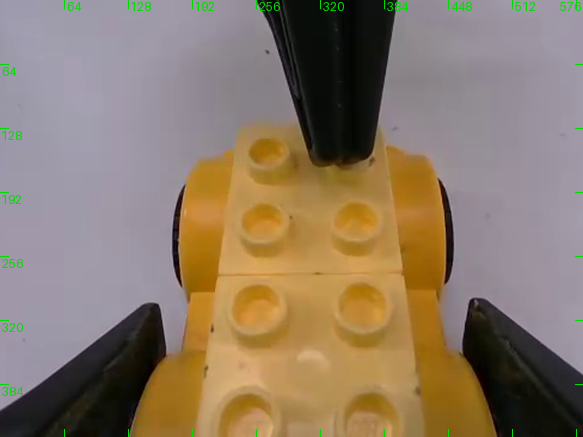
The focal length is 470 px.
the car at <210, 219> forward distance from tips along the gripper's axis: 1cm
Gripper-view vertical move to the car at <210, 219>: up
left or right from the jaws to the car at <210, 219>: left
